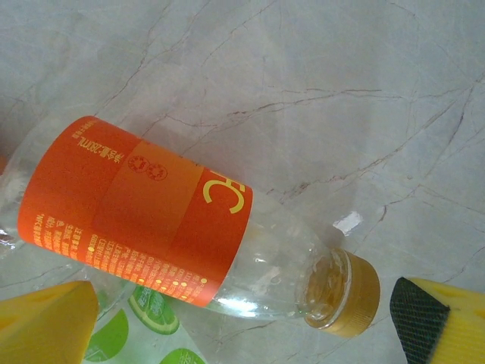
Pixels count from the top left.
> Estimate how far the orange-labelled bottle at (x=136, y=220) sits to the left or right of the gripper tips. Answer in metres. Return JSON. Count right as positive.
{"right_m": -0.038}
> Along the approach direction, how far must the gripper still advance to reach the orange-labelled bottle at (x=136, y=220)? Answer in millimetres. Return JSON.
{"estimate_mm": 21}
